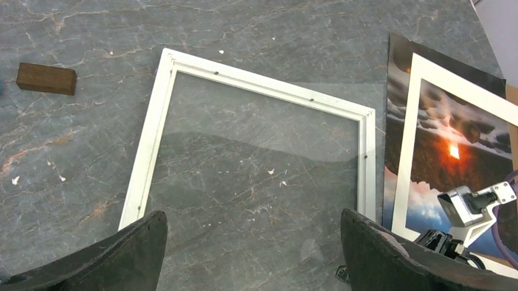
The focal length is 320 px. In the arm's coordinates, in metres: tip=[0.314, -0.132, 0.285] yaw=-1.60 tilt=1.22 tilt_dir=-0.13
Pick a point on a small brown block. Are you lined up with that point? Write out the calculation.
Small brown block: pixel (39, 77)
Where the gripper would land if lowered straight down: (192, 259)
Offset right in the picture ≈ -0.200 m
Offset up in the picture ≈ 0.209 m
Picture right, in the arm's axes = (cos(yaw), sin(yaw)) = (cos(-1.60), sin(-1.60)) = (-0.029, -1.000)
Picture up, in the arm's axes = (-sin(yaw), cos(yaw)) = (1.000, -0.029)
Move = offset right × picture right + offset up × picture up = -0.200 × (-0.029, -1.000) + 0.209 × (1.000, -0.029) = (0.215, 0.194) m
Goal = tip + move = (0.314, -0.132) + (0.215, 0.194) = (0.529, 0.062) m
Distance to move = √(0.215² + 0.194²) = 0.290 m
Lined up (within 0.02 m)? 0.290 ≥ 0.02, so no
